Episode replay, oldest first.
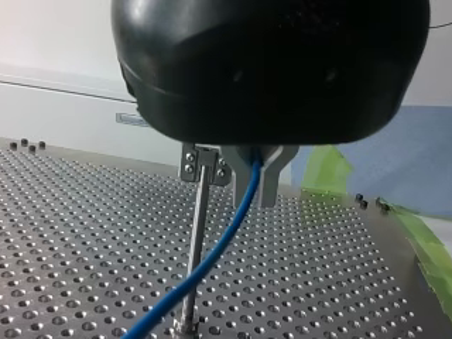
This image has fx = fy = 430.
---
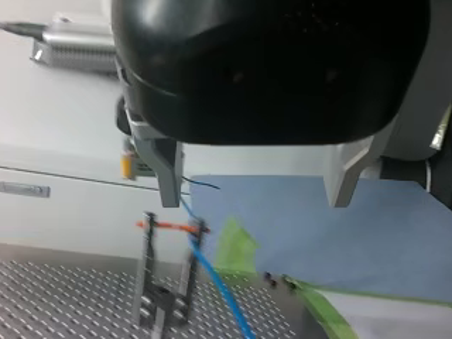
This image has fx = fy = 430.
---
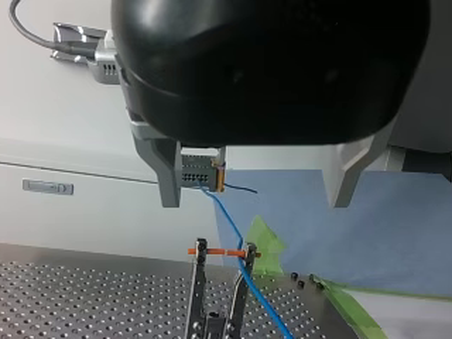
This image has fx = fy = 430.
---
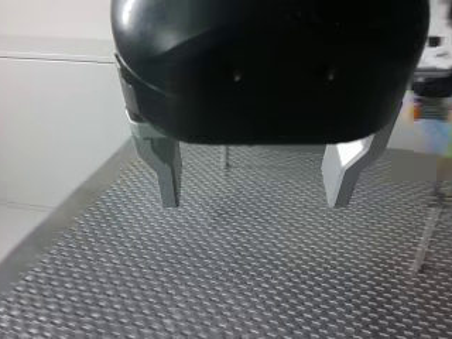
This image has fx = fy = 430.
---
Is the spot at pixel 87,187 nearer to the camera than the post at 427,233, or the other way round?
the post at 427,233
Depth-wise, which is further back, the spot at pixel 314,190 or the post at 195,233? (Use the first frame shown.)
the spot at pixel 314,190
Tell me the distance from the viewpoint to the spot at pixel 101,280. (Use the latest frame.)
approx. 58.8 cm
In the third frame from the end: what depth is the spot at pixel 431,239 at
approx. 95.0 cm
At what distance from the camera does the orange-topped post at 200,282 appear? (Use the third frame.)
approx. 23.4 cm
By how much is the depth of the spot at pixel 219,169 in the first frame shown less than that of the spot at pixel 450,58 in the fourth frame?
29.8 cm
